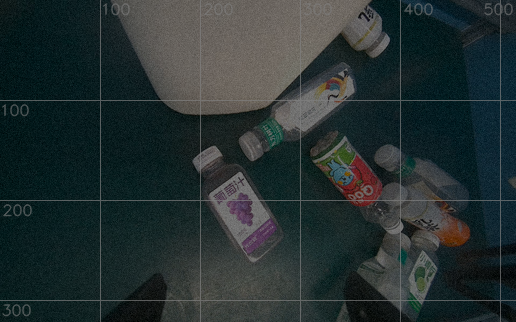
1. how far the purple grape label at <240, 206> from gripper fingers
Approx. 14.7 centimeters
